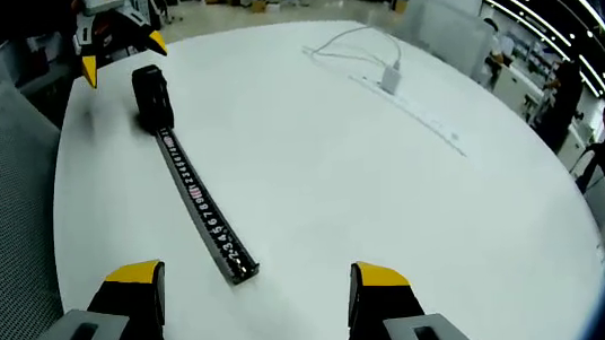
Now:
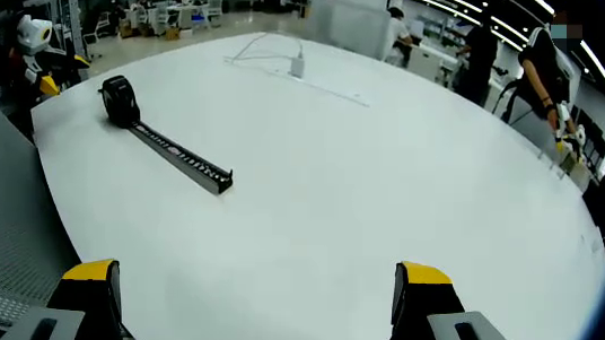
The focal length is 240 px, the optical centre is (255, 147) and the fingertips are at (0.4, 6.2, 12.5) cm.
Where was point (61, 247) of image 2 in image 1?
[51, 286]
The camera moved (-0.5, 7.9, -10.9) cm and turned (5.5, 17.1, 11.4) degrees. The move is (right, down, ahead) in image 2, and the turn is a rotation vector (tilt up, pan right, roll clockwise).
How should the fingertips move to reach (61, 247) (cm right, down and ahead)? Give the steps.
Match in image 1: (51, 286)
Lens distortion: too large to triangulate
Depth ≈ 19.1 cm
Right of the camera ≈ -22.5 cm
Down from the camera ≈ 11.6 cm
Offset = (right, down, depth) - fingertips = (-22.5, 11.6, 19.1) - (0.4, 6.2, 12.5) = (-22.9, 5.4, 6.6) cm
Is that point where the fingertips would close? no
